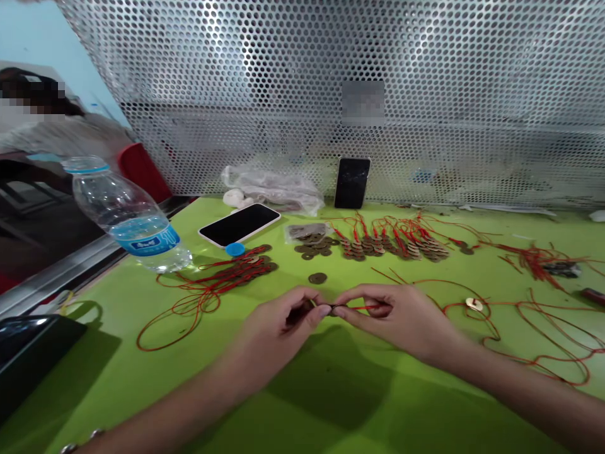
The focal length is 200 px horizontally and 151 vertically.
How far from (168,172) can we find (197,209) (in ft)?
0.529

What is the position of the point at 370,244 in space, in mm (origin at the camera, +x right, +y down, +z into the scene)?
(138, 46, 390)

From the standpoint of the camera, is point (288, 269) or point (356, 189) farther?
point (356, 189)

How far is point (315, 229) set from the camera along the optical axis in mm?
429

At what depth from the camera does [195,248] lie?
0.387 metres

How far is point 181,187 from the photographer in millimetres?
590

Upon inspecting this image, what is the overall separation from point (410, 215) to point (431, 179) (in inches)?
5.65

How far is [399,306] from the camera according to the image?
0.565 ft

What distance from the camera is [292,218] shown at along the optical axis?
0.474 m

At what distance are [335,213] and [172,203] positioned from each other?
466mm

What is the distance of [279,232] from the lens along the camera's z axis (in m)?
0.425

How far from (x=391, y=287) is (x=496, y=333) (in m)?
0.200

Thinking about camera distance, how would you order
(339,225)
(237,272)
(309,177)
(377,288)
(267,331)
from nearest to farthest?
(267,331) → (377,288) → (237,272) → (339,225) → (309,177)

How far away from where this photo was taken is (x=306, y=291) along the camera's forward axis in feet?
0.673

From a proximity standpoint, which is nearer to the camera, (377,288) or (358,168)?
(377,288)

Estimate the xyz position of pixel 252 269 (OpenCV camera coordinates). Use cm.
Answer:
(-8.2, 9.3, 33.7)

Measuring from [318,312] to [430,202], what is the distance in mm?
555

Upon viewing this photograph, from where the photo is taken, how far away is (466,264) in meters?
0.344

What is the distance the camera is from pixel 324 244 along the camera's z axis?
0.392 metres

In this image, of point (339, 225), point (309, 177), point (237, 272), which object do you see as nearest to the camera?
point (237, 272)

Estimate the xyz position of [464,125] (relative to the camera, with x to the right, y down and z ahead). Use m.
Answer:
(0.333, -0.277, 0.380)

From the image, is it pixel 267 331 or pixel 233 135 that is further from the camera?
pixel 233 135

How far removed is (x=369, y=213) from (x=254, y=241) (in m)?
0.302
